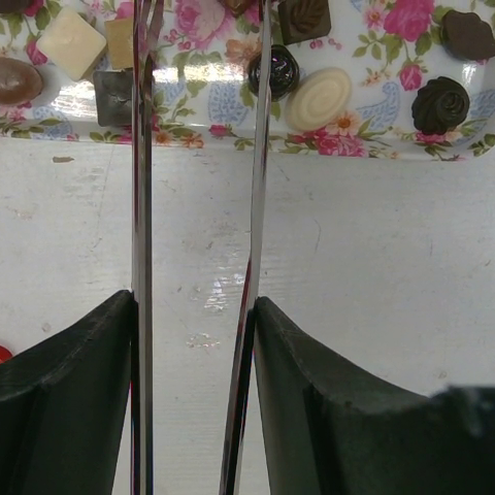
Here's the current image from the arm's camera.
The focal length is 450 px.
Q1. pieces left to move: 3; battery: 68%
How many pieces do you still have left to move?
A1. I have 3 pieces left to move.

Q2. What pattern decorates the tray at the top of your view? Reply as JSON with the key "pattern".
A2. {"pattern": "floral"}

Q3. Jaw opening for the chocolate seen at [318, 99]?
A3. 2.5 cm

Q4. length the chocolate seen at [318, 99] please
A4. 3.8 cm

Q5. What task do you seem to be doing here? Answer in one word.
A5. Picking

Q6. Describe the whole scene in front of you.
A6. A white tray with colorful flowers holds an assortment of dark, brown and cream chocolates along the top of the view. It rests on a worn, scuffed whitish surface. My two gripper fingers reach up toward the tray, and a bit of something red shows at the left edge.

